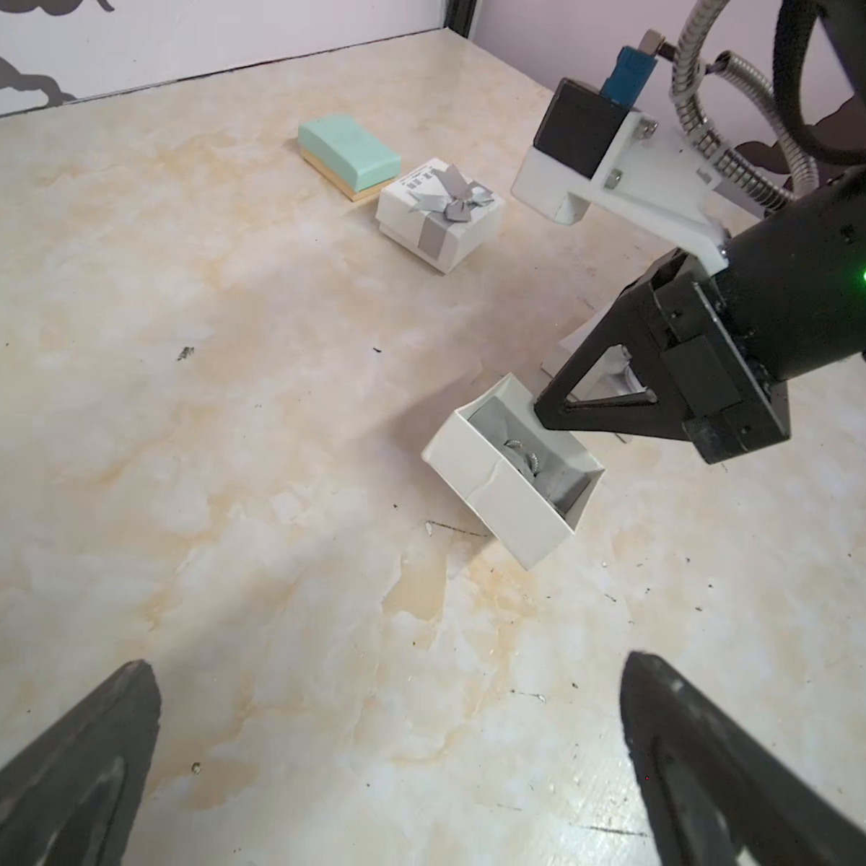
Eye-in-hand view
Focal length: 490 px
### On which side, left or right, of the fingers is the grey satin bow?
right

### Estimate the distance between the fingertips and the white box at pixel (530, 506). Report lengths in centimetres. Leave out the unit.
13.7

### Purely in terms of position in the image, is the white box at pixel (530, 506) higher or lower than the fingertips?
higher

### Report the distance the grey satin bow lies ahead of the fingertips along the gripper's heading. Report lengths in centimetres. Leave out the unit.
35.2

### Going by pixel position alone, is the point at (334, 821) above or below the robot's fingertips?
below

